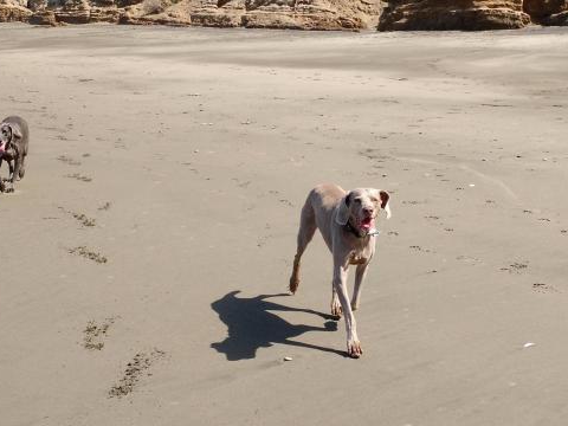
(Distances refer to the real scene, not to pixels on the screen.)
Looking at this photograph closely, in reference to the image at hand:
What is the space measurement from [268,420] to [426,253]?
10.7ft

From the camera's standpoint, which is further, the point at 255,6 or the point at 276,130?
the point at 255,6

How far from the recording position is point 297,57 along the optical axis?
26312 mm

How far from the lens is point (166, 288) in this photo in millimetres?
6549

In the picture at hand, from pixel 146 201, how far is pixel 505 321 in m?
4.90

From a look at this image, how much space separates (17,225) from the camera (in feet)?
27.1

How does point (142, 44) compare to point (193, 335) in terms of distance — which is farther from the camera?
point (142, 44)

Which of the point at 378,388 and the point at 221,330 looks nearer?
the point at 378,388

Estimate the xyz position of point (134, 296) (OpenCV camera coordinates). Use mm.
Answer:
(-1288, 718, 6358)

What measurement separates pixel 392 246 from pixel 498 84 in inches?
508

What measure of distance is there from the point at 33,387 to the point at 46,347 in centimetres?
57

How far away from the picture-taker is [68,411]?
465 cm

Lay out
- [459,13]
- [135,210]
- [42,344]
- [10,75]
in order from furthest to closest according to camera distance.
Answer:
[459,13] > [10,75] > [135,210] > [42,344]

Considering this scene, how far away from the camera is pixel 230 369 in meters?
5.14

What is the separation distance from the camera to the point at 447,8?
33613mm

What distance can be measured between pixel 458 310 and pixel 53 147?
8.34 m

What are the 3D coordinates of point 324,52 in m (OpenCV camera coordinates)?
(1.53, -6.00, 27.62)

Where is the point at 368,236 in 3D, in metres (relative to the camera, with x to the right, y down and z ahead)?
(0.62, 0.17, 5.42)

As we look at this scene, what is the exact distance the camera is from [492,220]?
8.25m

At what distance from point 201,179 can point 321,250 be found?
313 centimetres

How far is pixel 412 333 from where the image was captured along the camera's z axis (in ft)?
18.3

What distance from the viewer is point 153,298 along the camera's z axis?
632cm

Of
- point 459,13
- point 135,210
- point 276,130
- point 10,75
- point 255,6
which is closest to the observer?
point 135,210
